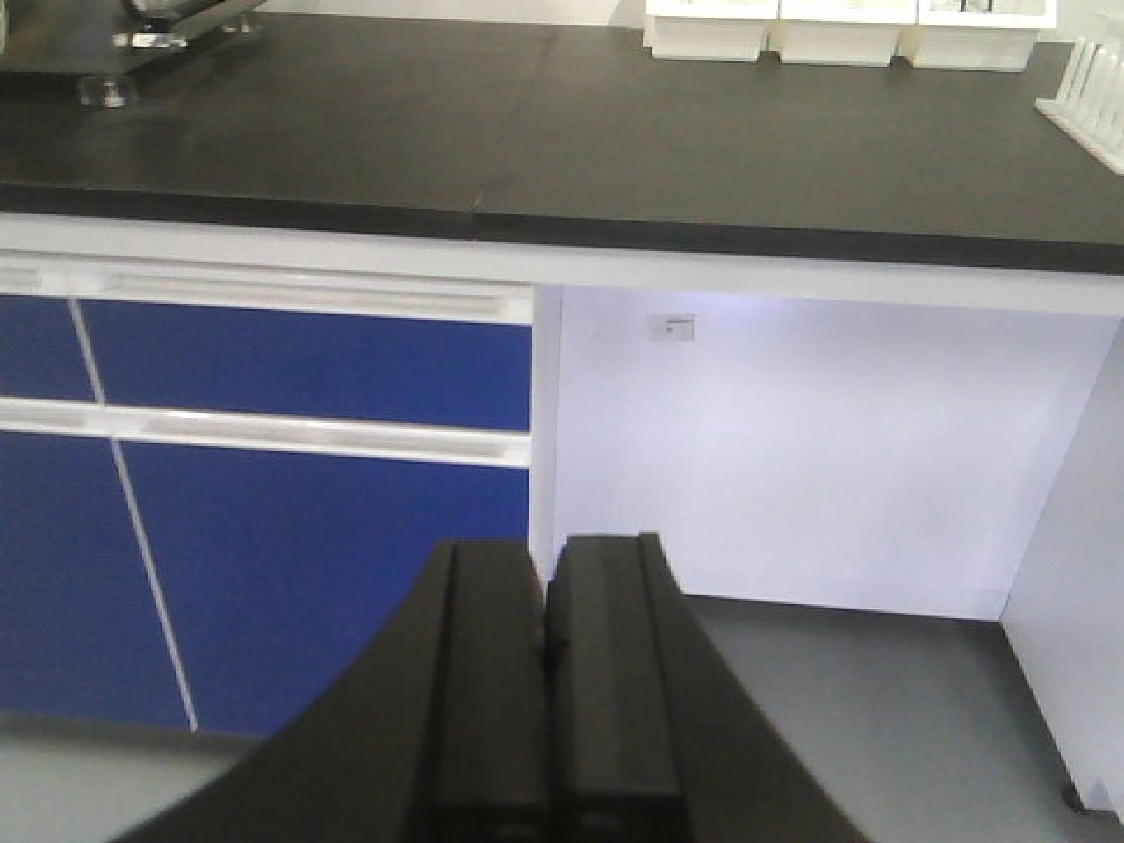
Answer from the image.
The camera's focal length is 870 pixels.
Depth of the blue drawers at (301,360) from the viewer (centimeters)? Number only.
75.4
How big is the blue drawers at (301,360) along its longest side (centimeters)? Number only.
38.2
